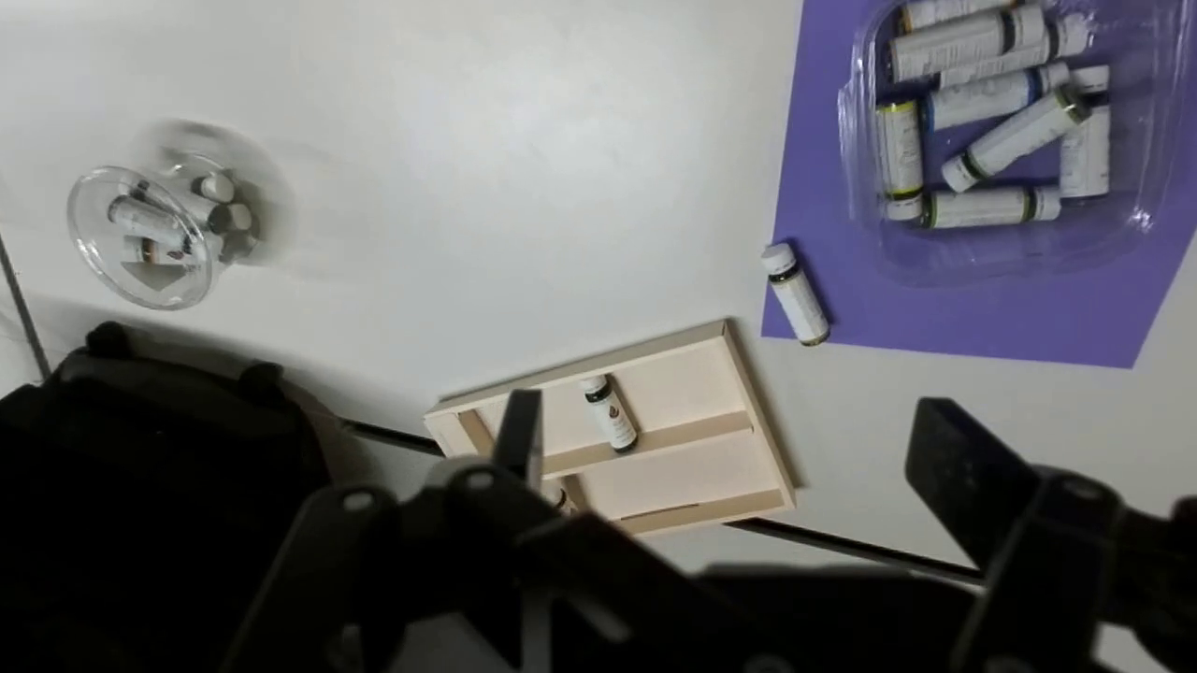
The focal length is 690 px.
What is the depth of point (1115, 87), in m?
0.402
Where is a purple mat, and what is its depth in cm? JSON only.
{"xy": [983, 323], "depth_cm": 49.8}
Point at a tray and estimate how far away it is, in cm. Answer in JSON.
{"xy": [673, 476], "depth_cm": 62.1}
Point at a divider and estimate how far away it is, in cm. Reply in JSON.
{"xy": [691, 437], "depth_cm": 58.1}
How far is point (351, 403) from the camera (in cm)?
66.5
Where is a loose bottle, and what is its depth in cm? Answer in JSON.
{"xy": [798, 295], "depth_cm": 49.3}
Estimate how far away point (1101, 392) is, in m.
0.507
